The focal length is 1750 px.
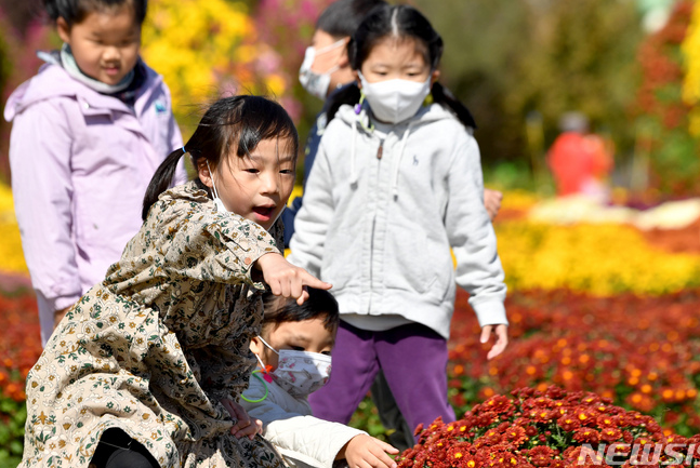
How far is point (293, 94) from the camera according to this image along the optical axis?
985 inches

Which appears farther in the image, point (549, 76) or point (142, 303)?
point (549, 76)

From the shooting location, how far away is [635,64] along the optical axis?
147 ft

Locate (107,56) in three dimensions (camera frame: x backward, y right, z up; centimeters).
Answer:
(-593, -82, 60)

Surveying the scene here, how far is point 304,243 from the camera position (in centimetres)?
625

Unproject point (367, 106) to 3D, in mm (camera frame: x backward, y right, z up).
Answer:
(-6158, 61, 449)

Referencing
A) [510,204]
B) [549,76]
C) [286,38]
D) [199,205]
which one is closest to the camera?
[199,205]

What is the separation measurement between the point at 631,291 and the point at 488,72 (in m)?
31.0

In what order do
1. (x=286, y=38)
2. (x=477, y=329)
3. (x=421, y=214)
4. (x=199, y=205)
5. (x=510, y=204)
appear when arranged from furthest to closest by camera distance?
(x=510, y=204), (x=286, y=38), (x=477, y=329), (x=421, y=214), (x=199, y=205)

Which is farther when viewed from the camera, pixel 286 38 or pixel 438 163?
pixel 286 38

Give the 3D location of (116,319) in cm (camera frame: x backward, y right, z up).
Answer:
(-408, -54, -20)

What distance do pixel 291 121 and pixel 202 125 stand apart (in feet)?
0.72

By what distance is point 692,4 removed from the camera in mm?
37348

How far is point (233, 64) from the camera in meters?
21.7

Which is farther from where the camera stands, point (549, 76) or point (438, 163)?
point (549, 76)

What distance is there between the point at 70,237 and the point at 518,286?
1211 cm

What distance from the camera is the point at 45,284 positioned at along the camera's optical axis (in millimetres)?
5622

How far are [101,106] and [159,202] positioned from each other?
6.25 ft

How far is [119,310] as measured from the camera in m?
4.09

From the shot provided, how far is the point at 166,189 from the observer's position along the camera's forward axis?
4355 millimetres

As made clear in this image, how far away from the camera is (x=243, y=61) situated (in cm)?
2204

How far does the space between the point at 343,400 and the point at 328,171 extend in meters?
0.82

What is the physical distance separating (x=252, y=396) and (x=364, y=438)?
0.69m
